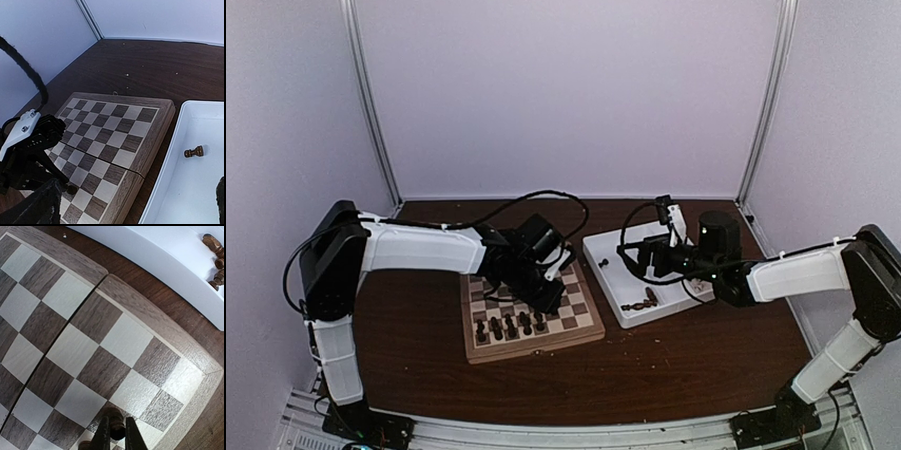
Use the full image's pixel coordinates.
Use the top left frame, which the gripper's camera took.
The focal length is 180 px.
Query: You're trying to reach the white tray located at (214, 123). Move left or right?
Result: right
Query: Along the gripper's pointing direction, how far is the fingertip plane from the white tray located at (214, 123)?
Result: 171mm
